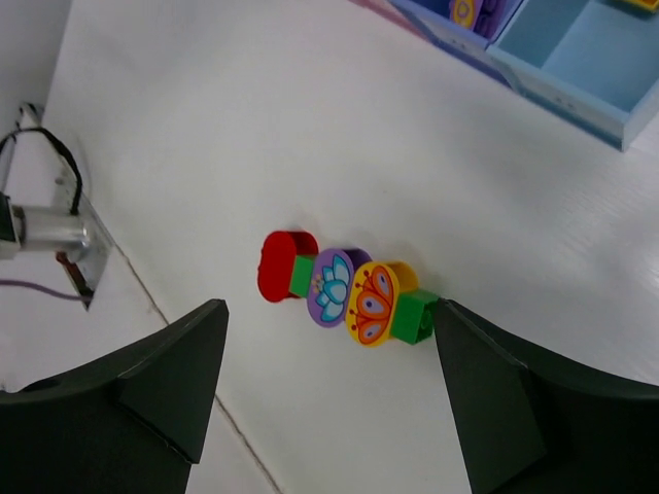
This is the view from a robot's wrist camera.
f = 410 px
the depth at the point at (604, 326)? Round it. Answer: The camera is 24 centimetres from the point at (604, 326).
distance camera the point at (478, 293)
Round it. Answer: Roughly 28 centimetres from the viewpoint.
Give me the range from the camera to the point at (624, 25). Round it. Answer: 23 centimetres or so.
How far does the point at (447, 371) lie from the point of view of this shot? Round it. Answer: It's 13 centimetres away.
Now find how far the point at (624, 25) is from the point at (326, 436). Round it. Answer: ~36 centimetres
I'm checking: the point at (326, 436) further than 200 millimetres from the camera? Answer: yep
